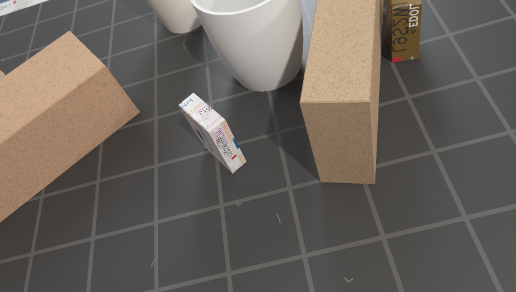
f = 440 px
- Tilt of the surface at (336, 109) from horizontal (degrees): 90
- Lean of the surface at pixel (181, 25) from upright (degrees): 8
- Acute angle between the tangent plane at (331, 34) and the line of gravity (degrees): 90
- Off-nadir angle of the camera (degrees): 37
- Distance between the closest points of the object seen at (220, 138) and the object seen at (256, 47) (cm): 5
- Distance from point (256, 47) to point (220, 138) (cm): 8
